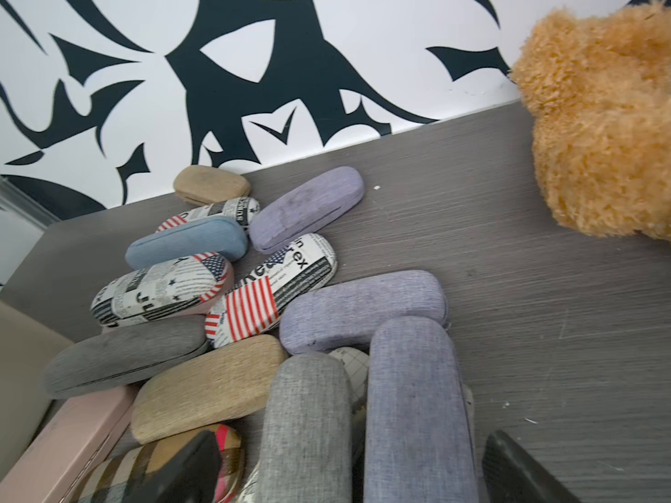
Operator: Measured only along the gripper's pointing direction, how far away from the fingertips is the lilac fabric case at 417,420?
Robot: The fingertips would draw even with the lilac fabric case at 417,420 after a forward move of 6.4 centimetres.
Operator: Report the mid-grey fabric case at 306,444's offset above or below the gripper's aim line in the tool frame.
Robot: The TCP, moving up or down in gripper coordinates to center on the mid-grey fabric case at 306,444, needs to go 8.7 centimetres down.
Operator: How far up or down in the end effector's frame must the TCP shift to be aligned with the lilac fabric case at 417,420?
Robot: The up/down offset of the lilac fabric case at 417,420 from the tool axis, in the gripper's frame, is 6.9 centimetres down.
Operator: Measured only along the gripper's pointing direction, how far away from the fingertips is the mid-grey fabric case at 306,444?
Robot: The fingertips would draw even with the mid-grey fabric case at 306,444 after a forward move of 6.2 centimetres.
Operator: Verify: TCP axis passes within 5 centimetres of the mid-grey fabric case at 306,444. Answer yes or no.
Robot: no
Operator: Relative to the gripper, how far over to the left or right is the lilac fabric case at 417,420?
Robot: The horizontal offset in the image from the tool tip to the lilac fabric case at 417,420 is 3.6 centimetres to the right.
